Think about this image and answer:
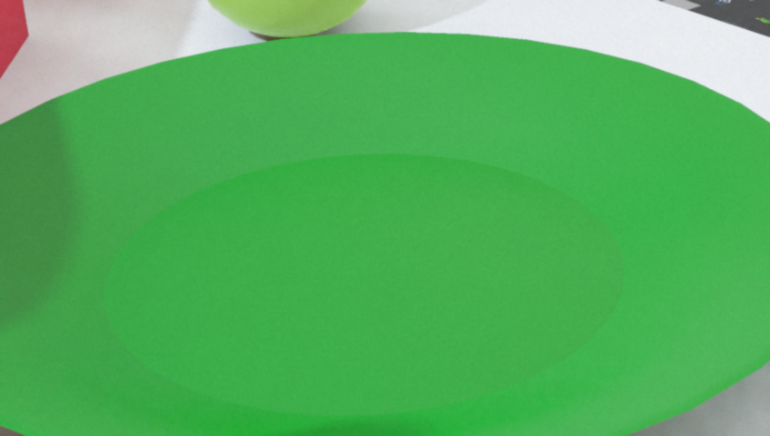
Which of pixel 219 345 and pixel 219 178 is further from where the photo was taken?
pixel 219 178

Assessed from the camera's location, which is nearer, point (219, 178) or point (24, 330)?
point (24, 330)

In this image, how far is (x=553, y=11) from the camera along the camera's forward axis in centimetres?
52.3

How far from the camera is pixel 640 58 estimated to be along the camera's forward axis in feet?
1.562

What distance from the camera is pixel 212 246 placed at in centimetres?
35.9

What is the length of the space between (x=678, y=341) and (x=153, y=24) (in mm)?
299

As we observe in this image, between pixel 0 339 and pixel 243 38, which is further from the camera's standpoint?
pixel 243 38

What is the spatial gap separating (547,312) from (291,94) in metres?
0.135

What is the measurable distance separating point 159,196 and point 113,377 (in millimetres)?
93

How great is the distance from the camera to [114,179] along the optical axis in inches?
15.11

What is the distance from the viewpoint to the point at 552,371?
0.984ft

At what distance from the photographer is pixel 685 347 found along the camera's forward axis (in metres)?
0.288

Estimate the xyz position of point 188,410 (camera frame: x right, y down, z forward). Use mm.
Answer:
(-42, 41, 288)

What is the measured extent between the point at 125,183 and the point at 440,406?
13.6 centimetres

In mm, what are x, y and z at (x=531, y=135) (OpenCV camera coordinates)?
(43, -24, 400)

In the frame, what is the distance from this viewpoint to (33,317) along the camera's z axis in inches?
12.55

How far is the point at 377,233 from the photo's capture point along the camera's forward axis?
14.21 inches
